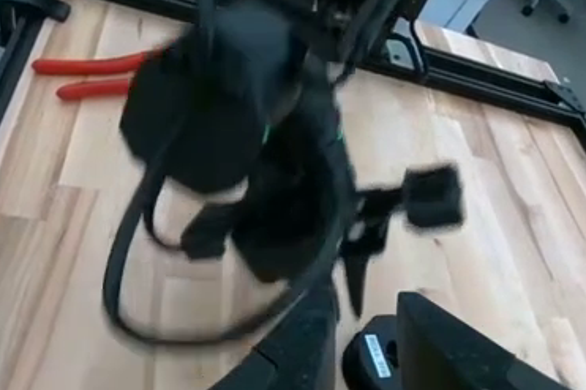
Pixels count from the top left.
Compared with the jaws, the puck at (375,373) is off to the right.
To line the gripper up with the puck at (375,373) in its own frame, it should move 2.8cm right and 16.9cm down.
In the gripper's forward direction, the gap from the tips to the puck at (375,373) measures 20.3cm.
